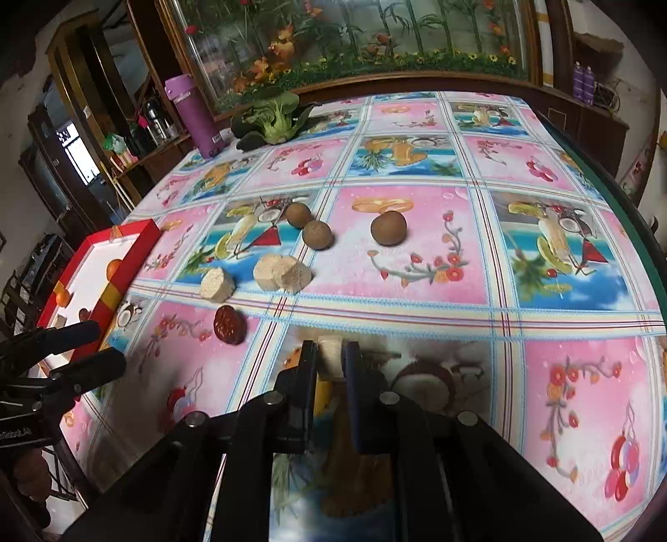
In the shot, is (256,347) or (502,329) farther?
(256,347)

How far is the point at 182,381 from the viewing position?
0.480ft

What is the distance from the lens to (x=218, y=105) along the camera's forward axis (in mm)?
1119

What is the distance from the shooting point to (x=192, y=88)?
14.05 inches

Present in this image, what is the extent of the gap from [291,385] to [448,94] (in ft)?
1.747

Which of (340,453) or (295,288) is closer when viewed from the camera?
(340,453)

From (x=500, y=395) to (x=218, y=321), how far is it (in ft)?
0.560

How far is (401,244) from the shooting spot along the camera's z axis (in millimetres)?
177

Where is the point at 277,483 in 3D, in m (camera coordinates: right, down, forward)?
(-0.026, 0.100, 0.096)

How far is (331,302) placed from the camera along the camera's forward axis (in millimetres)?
161

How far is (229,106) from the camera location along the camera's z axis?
1.110 metres

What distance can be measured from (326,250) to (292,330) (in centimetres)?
6.8

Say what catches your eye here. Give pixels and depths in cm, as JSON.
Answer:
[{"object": "beige chunk", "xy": [331, 355], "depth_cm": 12.1}, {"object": "red date", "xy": [228, 325], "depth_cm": 15.2}]

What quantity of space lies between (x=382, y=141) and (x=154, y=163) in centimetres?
163.0

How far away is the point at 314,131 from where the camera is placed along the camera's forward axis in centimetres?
39.1

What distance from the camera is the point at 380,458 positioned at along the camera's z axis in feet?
0.317

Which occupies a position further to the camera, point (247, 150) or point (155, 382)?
point (247, 150)

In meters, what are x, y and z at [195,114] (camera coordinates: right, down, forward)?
(-0.283, -0.351, 0.399)
